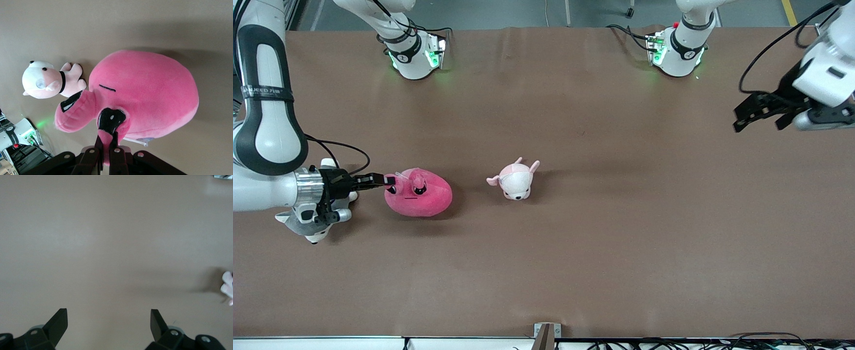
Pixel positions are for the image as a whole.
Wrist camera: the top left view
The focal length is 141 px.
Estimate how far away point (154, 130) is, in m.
0.18
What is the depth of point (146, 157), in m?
0.10
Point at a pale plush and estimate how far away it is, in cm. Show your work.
Pixel: (47, 80)
Endpoints: (22, 80), (83, 80)
Apparent size = 83 - 22 = 61 px
Actual size ≈ 17.7 cm
Distance from the camera = focal length × actual size / apparent size = 141 × 17.7 / 61 = 40.9 cm
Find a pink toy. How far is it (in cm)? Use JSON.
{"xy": [145, 94], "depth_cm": 18.4}
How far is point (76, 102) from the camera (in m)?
0.17
